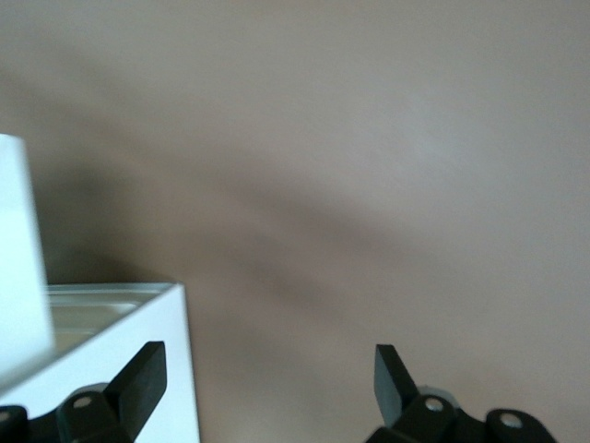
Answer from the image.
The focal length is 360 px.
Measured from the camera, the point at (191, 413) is 540 mm away.
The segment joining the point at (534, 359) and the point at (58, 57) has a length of 741 mm.
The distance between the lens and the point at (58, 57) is 488 mm.
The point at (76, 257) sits 538 mm from the camera.
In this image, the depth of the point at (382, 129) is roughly 427 mm.
